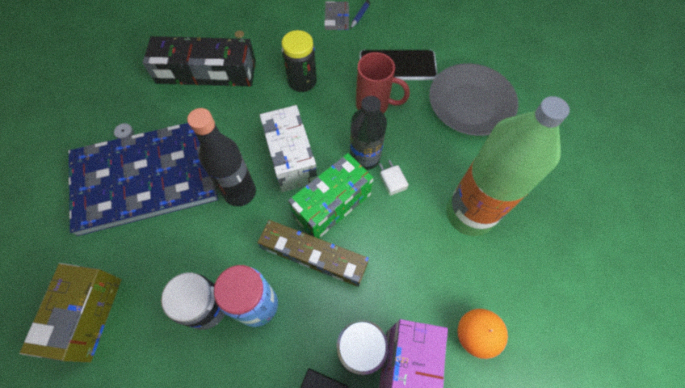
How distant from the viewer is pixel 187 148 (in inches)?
29.64

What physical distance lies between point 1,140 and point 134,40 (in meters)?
0.324

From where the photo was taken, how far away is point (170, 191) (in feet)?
2.353

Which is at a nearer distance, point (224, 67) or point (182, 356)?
point (182, 356)

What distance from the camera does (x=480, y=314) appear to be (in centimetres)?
59.6

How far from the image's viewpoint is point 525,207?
72.9cm

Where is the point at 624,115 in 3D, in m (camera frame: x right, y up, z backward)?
(0.563, 0.156, -0.810)

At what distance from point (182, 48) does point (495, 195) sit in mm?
642

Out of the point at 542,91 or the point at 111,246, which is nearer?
the point at 111,246

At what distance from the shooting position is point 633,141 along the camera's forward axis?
0.787 metres

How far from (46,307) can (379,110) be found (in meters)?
0.565

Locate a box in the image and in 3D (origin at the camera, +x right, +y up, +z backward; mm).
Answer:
[289,148], at (-90, 78, -692)

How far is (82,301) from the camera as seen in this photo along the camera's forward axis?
58.8 centimetres

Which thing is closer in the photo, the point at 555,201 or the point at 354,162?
the point at 354,162

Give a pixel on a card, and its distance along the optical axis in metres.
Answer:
[337,15], 0.916 metres

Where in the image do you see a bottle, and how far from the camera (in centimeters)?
(222, 160), 58.9 centimeters

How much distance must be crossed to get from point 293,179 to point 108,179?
33.4 cm

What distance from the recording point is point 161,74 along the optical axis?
0.809m

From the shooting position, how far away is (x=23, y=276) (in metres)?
0.673

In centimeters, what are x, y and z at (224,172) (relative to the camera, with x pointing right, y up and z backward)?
(-17.7, 3.2, -60.7)
